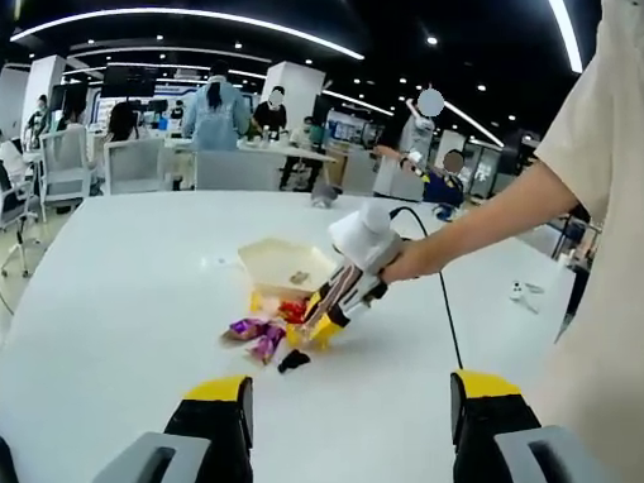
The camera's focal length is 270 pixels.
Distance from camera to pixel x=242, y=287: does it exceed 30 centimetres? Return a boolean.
true
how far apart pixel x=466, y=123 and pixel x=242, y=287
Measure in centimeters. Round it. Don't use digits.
six hundred thirteen centimetres
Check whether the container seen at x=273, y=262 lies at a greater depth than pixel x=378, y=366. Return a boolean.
true
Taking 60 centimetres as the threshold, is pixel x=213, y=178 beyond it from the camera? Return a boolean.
true
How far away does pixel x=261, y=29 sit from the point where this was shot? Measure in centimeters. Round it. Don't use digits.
three hundred sixty-seven centimetres
